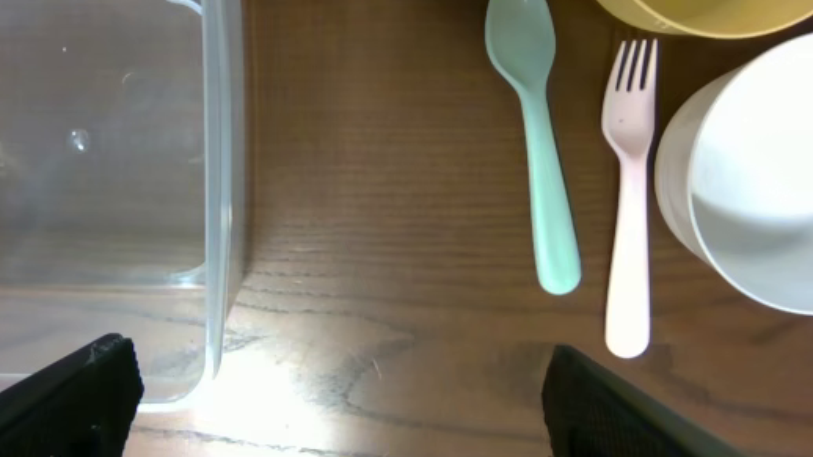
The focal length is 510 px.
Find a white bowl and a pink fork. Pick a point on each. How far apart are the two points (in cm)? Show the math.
White bowl: at (771, 184), depth: about 25.5 cm
Pink fork: at (630, 198), depth: about 25.7 cm
Difference across the image: about 7.1 cm
Depth difference = 25.7 - 25.5 = 0.2 cm
Total distance = sqrt(difference across the image^2 + depth difference^2) = sqrt(7.1^2 + 0.2^2) = 7.1 cm
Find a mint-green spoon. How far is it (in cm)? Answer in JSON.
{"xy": [539, 151], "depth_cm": 25.5}
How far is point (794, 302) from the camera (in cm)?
22.2
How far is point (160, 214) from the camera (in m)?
0.267
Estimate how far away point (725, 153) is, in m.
0.253
